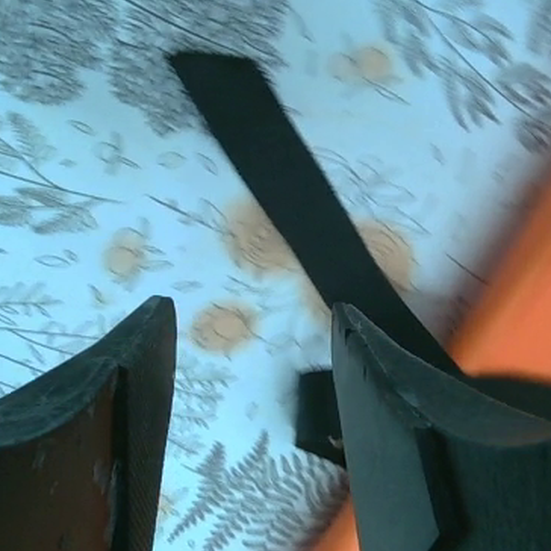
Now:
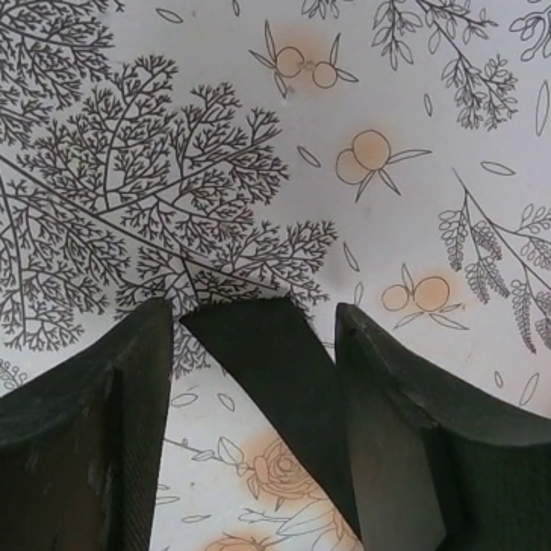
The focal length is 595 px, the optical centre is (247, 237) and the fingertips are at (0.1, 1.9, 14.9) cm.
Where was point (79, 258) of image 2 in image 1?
[79, 15]
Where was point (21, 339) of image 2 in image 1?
[29, 92]
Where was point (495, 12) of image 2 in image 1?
out of view
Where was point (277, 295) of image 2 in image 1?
[244, 57]
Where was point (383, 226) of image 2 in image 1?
out of view
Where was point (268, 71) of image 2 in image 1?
out of view
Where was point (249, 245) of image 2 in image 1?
[218, 11]
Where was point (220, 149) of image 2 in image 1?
out of view
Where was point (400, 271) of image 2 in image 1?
[346, 42]
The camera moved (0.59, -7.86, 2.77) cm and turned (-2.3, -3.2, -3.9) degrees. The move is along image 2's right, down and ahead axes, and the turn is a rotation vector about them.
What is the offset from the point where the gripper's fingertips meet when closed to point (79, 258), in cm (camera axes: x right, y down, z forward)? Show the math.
Match in image 1: (79, 15)
Lens distortion: small
Without the rotation = (79, 15) rotated by (2.3, 3.2, 3.9) degrees = (128, -19)
Shift in y = -19 - 258 = -277 px
Pixels from centre = -19 - 237 = -256 px
Depth = (focal length * move down - pixels from centre * move ahead) / shift = (595 * (-7.86) - (-256) * 2.77) / (-277) = (-4676.7 - (-709.12)) / (-277) = -3967.58 / (-277) = 14.3 cm
Right of the camera = (x - centre x) * depth / focal length = (79 - 247) * 14.3 / 595 = -4.0 cm
Down from the camera = (y - centre y) * depth / focal length = (258 - 237) * 14.3 / 595 = 0.5 cm
From the fingertips = (right, down, depth) - fingertips = (-4.0, 0.5, 14.3) - (0.1, 1.9, 14.9) = (-4.1, -1.4, -0.6) cm
Would closing now pinch that exact spot? maybe
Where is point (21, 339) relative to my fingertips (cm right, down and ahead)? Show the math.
Match in image 1: (29, 92)
Lens distortion: small
Without the rotation = (29, 92) rotated by (2.3, 3.2, 3.9) degrees = (75, 56)
Shift in y = 56 - 339 = -283 px
Pixels from centre = 56 - 237 = -181 px
Depth = (focal length * move down - pixels from centre * move ahead) / shift = (595 * (-7.86) - (-181) * 2.77) / (-283) = (-4676.7 - (-501.37)) / (-283) = -4175.33 / (-283) = 14.8 cm
Right of the camera = (x - centre x) * depth / focal length = (21 - 247) * 14.8 / 595 = -5.6 cm
Down from the camera = (y - centre y) * depth / focal length = (339 - 237) * 14.8 / 595 = 2.5 cm
From the fingertips = (right, down, depth) - fingertips = (-5.6, 2.5, 14.8) - (0.1, 1.9, 14.9) = (-5.7, 0.6, -0.1) cm
Would closing now pinch that exact spot? no
